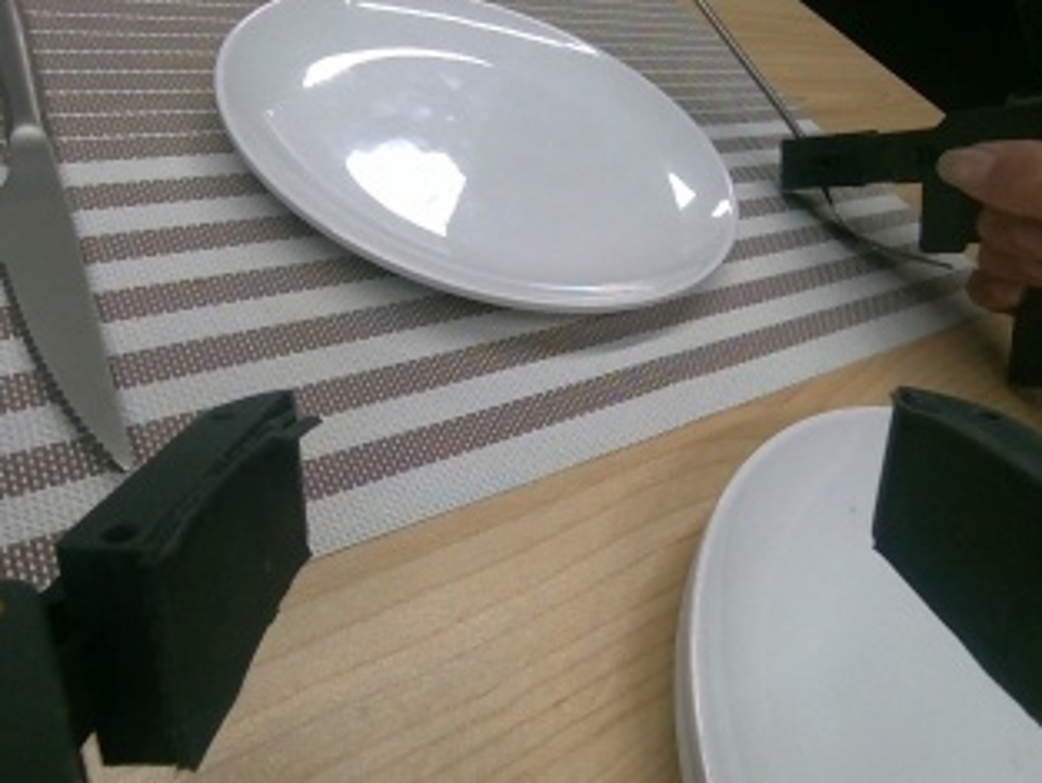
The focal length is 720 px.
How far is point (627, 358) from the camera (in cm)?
24.0
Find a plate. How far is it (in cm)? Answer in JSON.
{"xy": [461, 141], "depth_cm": 28.4}
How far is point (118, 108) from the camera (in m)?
0.241
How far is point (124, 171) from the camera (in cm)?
22.4
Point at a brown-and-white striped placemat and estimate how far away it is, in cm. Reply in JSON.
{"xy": [471, 394], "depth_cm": 20.9}
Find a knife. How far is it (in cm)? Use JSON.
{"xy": [34, 244], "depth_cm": 19.1}
